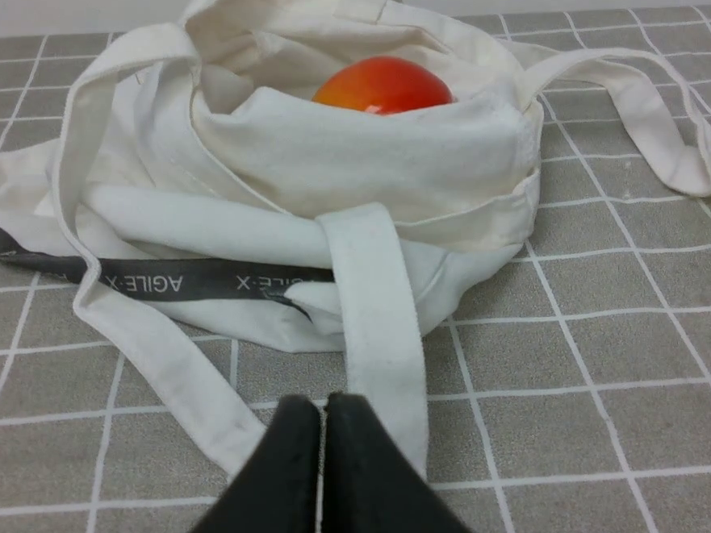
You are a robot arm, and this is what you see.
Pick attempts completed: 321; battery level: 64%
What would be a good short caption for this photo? Gripper facing a white cloth bag
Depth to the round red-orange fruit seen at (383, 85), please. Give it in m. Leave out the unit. 0.336
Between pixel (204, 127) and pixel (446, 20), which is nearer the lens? pixel (204, 127)
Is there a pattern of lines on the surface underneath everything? Yes, white lines form a grid across the grey surface.
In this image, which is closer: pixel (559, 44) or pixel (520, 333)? pixel (520, 333)
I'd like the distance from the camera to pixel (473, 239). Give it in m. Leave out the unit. 0.330
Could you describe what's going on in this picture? A white cloth bag with long straps lies slumped on a grey surface marked with a grid of white lines, and a shiny red-orange round item that looks like a tomato sits in its opening. A black strip with white lettering runs along part of the bag. The dark tips of a gripper reach in from the bottom edge.
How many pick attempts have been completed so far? 321 pick attempts
